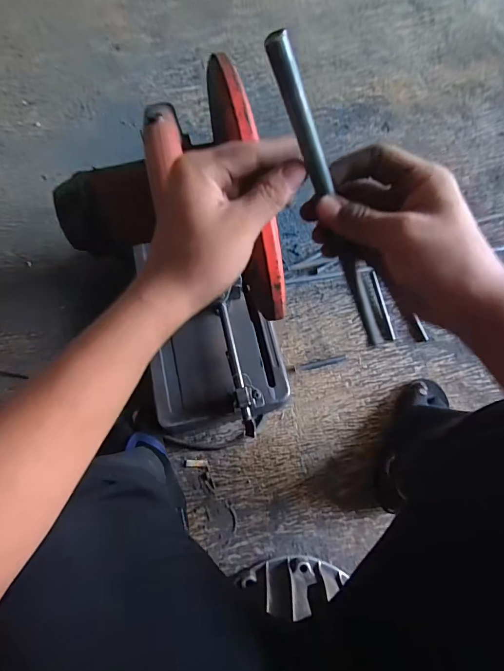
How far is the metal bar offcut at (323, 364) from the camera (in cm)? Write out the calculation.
Edge pixels: (298, 367), (347, 359)
Actual span ≈ 10.4 cm
Span in the image = √((347 - 298)² + (367 - 359)²) = 50 px
Focal length ≈ 370 px
Distance from the camera = focal length × actual span / span in the image = 370 × 10.4 / 50 = 77.0 cm
